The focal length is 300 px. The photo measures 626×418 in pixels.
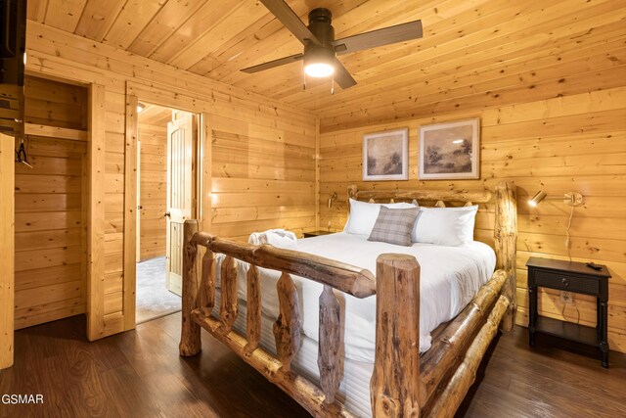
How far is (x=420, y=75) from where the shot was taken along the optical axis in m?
2.91

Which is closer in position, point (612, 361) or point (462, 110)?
point (612, 361)

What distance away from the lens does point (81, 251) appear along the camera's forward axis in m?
3.04

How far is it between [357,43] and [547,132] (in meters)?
2.12

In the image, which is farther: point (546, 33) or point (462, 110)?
point (462, 110)

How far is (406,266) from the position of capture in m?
0.98

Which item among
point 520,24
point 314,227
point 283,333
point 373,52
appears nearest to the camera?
point 283,333

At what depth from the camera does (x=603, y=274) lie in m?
2.19

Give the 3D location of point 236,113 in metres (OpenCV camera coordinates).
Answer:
(-0.91, -1.13, 3.49)

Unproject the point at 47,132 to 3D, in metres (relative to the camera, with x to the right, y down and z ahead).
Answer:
(-2.13, -0.61, 2.37)

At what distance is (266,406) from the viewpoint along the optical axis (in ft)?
5.65

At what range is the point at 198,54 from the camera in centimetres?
264

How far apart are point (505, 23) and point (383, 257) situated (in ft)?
6.81

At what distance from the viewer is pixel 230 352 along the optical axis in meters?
2.29

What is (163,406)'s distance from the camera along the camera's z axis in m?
1.71

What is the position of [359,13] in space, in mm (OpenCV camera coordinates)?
(306, -1290, 1950)

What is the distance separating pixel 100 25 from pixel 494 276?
12.4 ft

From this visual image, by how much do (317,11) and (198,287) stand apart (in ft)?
6.87

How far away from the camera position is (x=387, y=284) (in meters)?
1.02

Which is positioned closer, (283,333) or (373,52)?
(283,333)

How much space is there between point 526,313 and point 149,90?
4.17m

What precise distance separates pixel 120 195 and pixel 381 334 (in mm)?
2569

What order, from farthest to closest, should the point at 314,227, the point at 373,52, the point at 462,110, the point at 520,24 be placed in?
the point at 314,227, the point at 462,110, the point at 373,52, the point at 520,24
